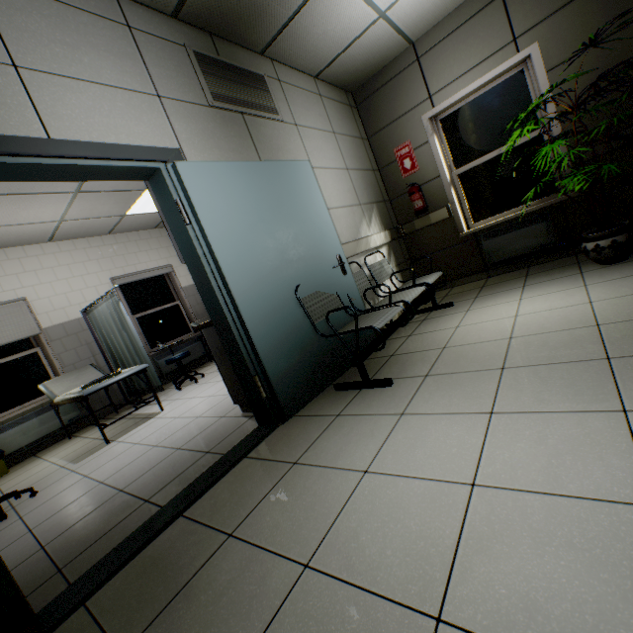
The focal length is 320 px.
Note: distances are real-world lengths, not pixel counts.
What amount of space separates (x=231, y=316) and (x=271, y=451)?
38.7 inches

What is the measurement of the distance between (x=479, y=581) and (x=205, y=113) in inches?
128

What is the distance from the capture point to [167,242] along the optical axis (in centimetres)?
744

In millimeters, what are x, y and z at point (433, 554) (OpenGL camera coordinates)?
(384, -780, -1038)

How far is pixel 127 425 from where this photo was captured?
4465 millimetres

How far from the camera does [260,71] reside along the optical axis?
324cm

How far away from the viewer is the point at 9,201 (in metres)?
4.04

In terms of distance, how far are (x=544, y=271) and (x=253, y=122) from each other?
3637 mm

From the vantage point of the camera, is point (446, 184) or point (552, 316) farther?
point (446, 184)

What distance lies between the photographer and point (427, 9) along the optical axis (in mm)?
3621

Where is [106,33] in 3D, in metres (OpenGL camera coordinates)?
(-1.40, 1.88, -2.10)

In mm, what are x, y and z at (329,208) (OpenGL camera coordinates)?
(156, 1262, -3688)

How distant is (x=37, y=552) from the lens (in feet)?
6.72

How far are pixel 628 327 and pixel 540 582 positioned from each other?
1.75 m

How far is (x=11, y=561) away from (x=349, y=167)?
4.88 metres

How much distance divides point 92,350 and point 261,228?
5.16m

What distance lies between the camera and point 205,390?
4.71m

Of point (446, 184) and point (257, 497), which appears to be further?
point (446, 184)

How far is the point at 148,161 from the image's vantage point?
2.12 metres

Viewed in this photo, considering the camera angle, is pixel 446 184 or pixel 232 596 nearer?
pixel 232 596

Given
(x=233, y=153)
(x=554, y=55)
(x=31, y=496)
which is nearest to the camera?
(x=233, y=153)

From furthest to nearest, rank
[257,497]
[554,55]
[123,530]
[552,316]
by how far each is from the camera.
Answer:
1. [554,55]
2. [552,316]
3. [123,530]
4. [257,497]

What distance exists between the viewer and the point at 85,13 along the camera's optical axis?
203 centimetres
